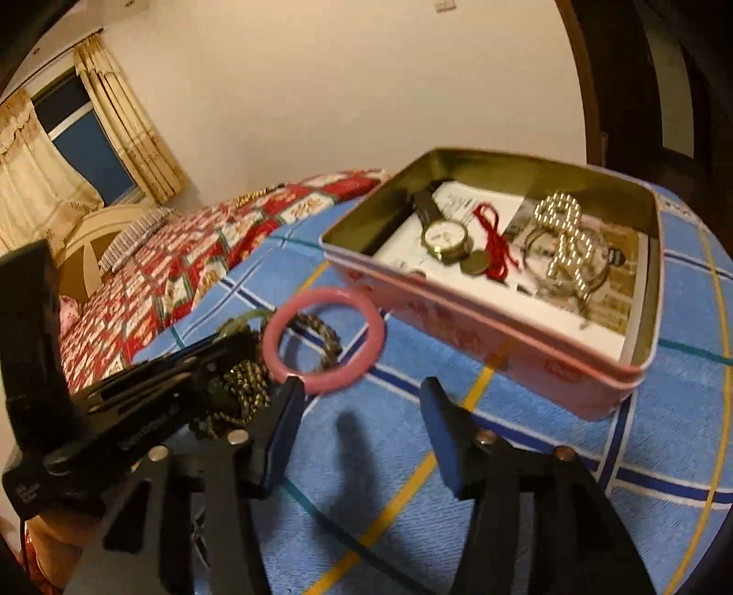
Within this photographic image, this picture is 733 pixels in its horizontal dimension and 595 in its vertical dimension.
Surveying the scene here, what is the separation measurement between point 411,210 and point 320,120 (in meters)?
1.431

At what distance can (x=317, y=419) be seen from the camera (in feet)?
0.479

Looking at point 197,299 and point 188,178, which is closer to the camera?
point 197,299

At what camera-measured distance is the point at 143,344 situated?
30.6cm

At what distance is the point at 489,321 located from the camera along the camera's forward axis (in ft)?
0.343

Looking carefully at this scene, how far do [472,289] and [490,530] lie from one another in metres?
0.144

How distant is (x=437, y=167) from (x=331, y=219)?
0.397ft

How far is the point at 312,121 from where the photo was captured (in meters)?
1.287

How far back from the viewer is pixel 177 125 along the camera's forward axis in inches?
57.87

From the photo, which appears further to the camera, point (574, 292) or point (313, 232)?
point (313, 232)

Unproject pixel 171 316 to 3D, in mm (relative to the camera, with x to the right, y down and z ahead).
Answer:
(-249, 6, 314)

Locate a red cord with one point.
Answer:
(495,238)

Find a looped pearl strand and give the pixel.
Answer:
[566,243]

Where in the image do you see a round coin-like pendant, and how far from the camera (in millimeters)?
(475, 263), 172 millimeters

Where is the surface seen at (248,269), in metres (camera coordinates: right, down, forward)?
(-0.117, -0.046, 0.280)

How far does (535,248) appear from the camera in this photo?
0.162 meters

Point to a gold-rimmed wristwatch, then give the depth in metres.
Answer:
(444, 236), 0.190 metres

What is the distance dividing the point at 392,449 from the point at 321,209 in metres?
0.347

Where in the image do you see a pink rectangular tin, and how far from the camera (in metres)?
[505,333], 0.101 metres

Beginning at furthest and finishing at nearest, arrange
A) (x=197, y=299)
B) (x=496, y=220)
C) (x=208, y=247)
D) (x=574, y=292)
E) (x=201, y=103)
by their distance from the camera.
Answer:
(x=201, y=103) → (x=208, y=247) → (x=197, y=299) → (x=496, y=220) → (x=574, y=292)

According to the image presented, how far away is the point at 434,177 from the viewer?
0.775 ft

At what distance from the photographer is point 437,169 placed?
0.760 feet
